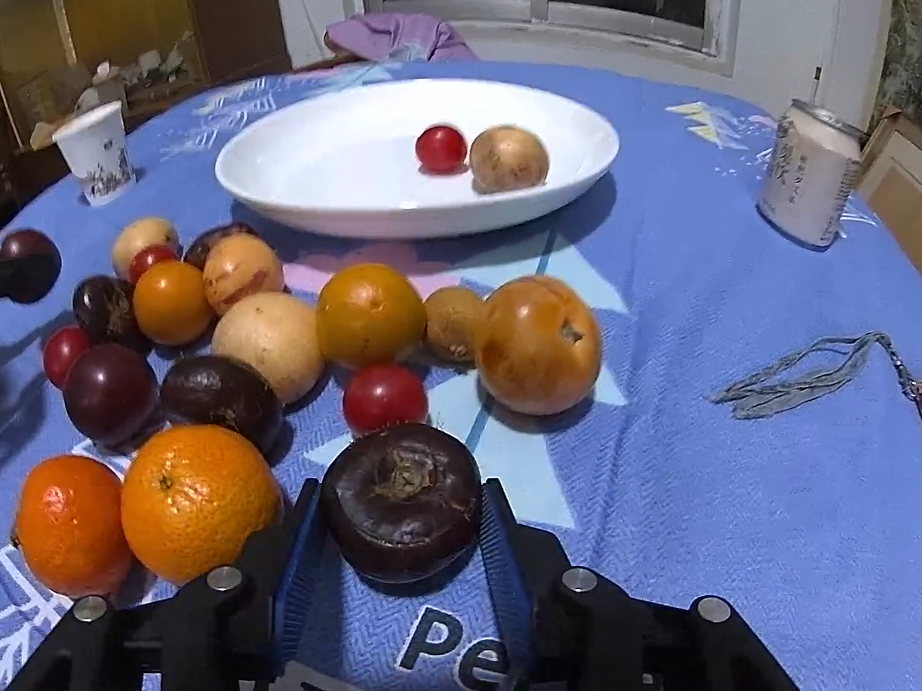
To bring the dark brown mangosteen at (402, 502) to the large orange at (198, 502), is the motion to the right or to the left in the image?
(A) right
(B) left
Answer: B
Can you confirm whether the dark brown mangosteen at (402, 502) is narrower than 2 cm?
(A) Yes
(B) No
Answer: B
